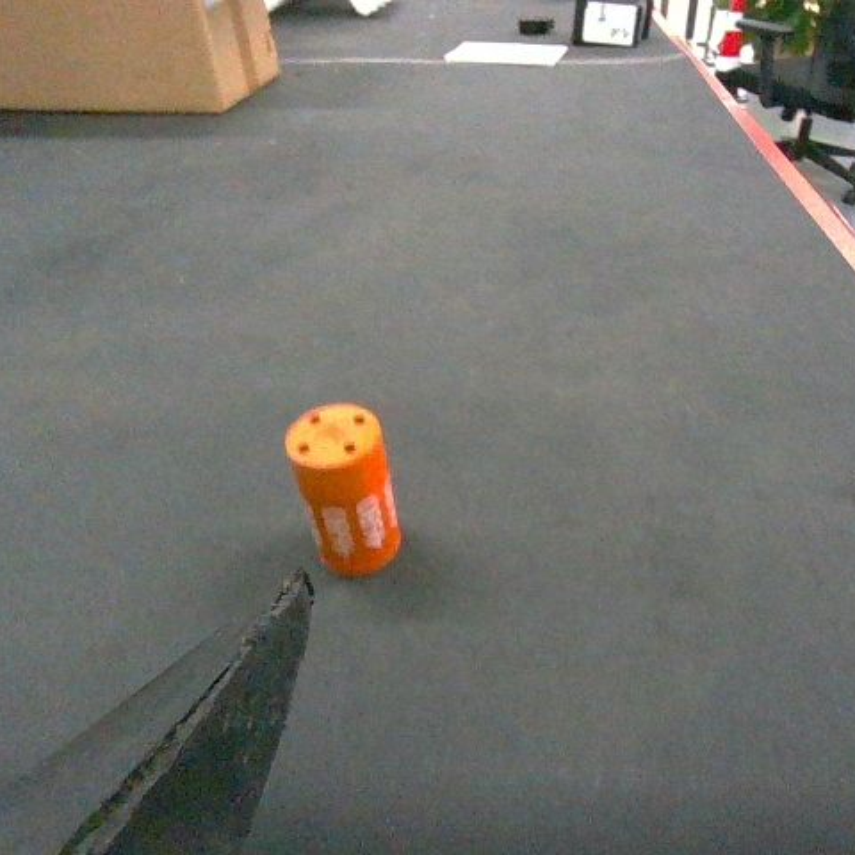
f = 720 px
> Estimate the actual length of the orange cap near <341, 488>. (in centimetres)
~9.2 centimetres
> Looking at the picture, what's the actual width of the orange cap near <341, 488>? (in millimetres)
~42 millimetres
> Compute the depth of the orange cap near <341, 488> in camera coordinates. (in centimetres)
~33.6 centimetres
